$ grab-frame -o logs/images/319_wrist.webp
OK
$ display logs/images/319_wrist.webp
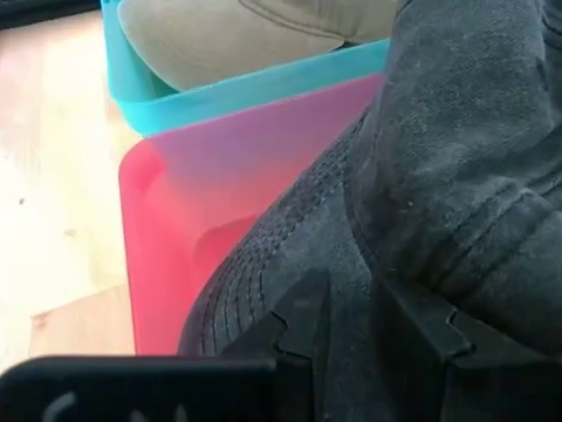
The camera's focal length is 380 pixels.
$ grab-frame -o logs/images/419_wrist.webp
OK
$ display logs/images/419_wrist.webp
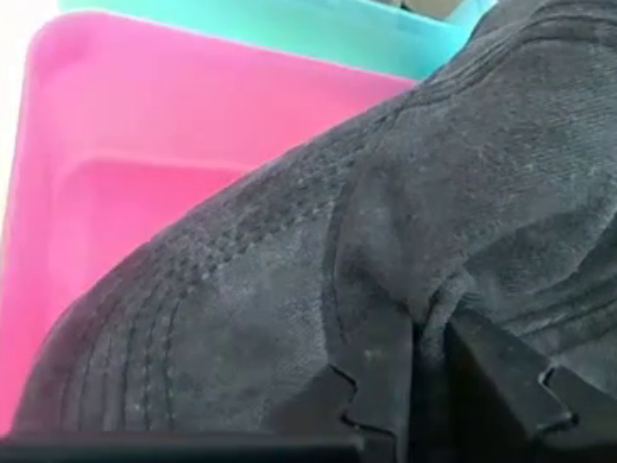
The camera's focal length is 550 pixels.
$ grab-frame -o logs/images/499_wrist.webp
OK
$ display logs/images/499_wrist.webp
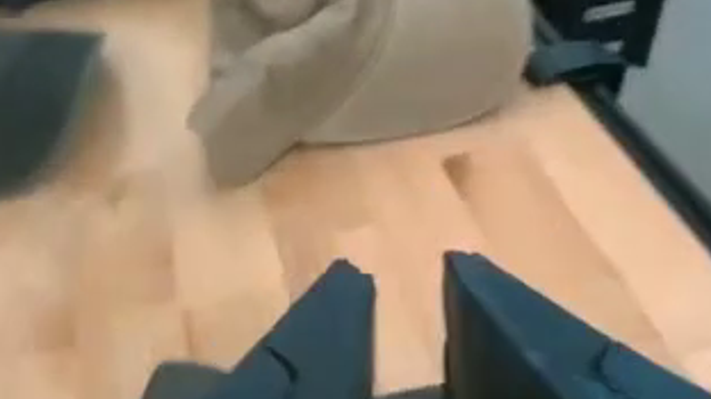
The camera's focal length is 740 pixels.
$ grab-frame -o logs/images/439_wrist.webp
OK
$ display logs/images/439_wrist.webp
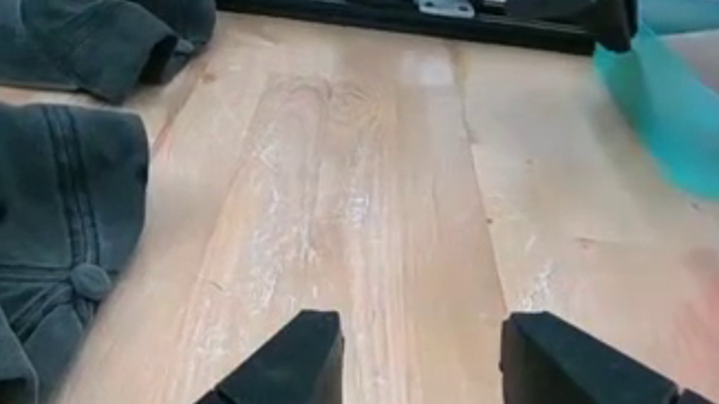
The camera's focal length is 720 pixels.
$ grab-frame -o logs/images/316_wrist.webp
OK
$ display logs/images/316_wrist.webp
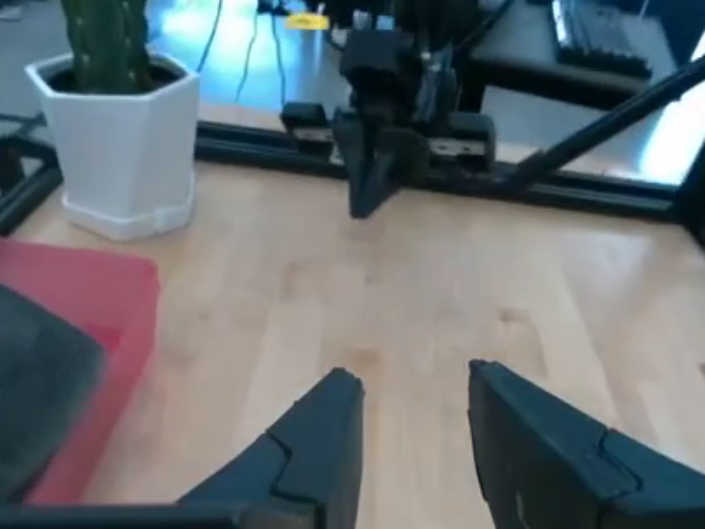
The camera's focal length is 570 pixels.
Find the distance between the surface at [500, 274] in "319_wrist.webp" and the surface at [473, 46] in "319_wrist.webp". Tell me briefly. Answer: roughly 67 millimetres
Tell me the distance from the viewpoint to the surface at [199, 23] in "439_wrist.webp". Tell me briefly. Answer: I'd estimate 546 millimetres.
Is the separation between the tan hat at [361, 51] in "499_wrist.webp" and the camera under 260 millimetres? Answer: No
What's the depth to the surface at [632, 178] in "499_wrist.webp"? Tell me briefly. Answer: The surface at [632, 178] in "499_wrist.webp" sits about 371 millimetres away.
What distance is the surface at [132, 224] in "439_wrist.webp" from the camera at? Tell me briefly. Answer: 331 millimetres.
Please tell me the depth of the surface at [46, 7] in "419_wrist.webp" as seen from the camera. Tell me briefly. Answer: 220 millimetres, roughly.
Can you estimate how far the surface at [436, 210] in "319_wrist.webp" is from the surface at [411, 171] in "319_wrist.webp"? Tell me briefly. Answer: Roughly 13 millimetres in a straight line.
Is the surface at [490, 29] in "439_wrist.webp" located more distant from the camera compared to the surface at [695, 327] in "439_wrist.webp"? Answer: Yes
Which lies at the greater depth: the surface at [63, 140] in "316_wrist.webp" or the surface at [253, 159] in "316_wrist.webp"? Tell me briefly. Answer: The surface at [253, 159] in "316_wrist.webp", I'd say.
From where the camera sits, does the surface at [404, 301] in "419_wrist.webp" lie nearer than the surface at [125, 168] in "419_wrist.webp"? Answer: Yes
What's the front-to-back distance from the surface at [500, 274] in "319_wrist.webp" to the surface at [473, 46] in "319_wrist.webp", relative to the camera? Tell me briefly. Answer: Around 28 millimetres deeper.
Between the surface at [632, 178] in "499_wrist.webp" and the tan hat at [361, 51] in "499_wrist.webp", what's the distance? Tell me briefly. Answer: About 151 millimetres, straight-line.
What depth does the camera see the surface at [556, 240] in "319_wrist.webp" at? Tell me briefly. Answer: 75 millimetres, roughly.
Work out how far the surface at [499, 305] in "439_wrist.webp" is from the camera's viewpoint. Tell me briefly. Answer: That's 331 millimetres.
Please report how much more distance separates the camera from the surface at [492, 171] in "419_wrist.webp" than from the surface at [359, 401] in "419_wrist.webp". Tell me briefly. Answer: It's 33 millimetres farther away.
